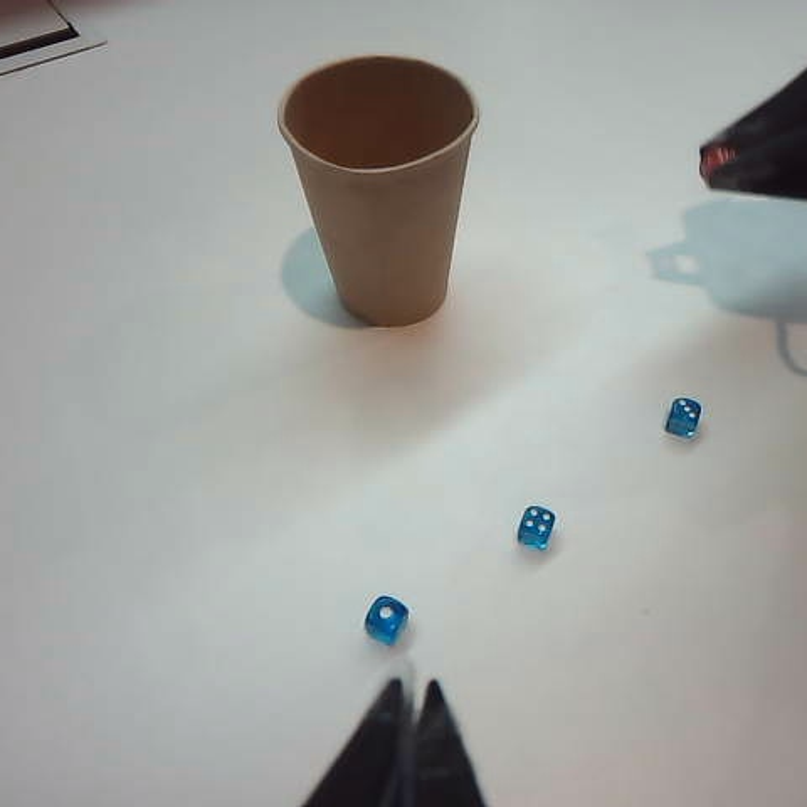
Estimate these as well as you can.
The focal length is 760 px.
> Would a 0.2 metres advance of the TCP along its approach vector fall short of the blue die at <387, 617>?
no
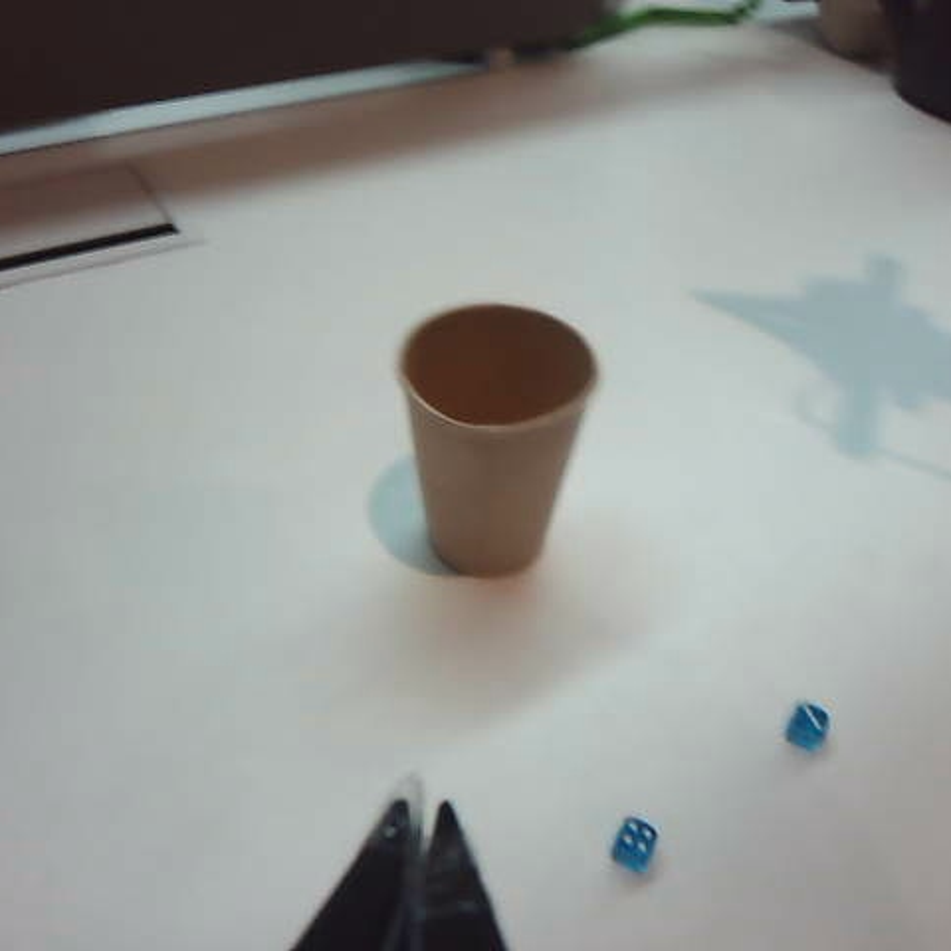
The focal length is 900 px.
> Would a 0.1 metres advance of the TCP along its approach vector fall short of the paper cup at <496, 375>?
yes
